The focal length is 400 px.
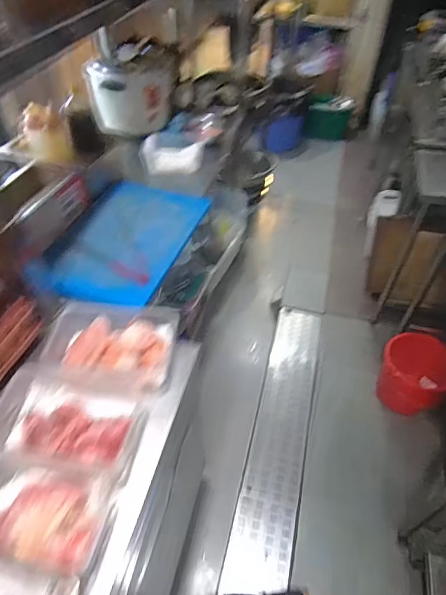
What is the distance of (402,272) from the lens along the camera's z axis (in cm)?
169.4

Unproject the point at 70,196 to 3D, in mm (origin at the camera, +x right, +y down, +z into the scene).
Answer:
(-433, -287, 1130)

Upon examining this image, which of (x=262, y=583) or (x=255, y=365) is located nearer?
(x=262, y=583)

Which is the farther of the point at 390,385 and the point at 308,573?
the point at 390,385

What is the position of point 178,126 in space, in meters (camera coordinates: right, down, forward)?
(-0.181, -0.693, 1.612)

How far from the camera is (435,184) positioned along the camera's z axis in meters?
1.576

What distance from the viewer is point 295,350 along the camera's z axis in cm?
192.3

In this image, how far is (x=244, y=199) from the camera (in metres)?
1.998

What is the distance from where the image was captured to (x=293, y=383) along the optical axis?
1763 millimetres

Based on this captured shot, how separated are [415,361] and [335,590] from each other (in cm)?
85.1

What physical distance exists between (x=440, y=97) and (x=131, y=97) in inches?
51.51

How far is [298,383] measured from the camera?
176.2cm

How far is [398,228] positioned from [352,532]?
1.163 meters

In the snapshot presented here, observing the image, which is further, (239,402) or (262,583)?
(239,402)

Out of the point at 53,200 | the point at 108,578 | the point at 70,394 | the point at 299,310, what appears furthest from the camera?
the point at 299,310

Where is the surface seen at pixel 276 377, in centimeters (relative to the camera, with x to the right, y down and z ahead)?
(24.0, 35.7, 178.7)

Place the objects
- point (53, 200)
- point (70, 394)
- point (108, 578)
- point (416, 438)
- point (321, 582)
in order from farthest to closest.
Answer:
1. point (416, 438)
2. point (321, 582)
3. point (53, 200)
4. point (70, 394)
5. point (108, 578)

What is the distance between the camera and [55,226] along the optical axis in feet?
3.668

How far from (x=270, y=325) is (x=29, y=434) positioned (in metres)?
1.444

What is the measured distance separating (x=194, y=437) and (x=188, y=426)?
0.040 m

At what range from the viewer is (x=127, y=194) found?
4.204 ft

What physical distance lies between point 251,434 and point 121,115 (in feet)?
4.546

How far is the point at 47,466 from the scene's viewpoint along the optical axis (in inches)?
27.22
